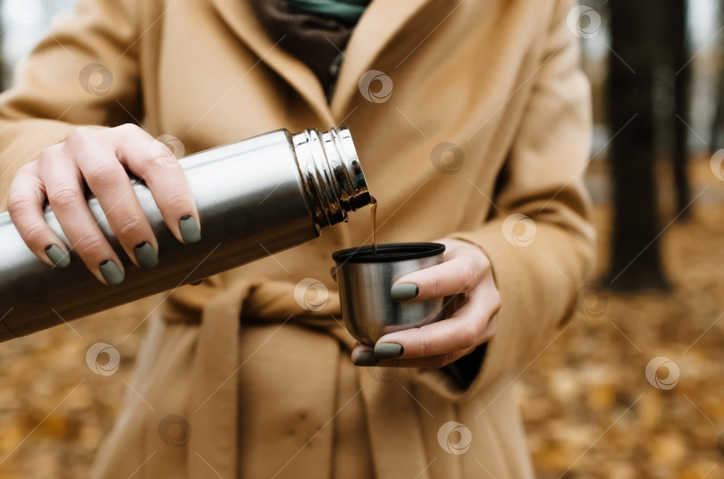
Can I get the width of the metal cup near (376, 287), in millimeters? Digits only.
75
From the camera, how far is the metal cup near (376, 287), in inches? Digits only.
22.1
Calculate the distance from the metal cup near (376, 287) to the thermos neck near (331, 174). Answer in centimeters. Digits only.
7.4
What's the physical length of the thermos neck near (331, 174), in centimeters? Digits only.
5.6
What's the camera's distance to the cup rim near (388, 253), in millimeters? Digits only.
607
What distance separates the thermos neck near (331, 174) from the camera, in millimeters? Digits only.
545
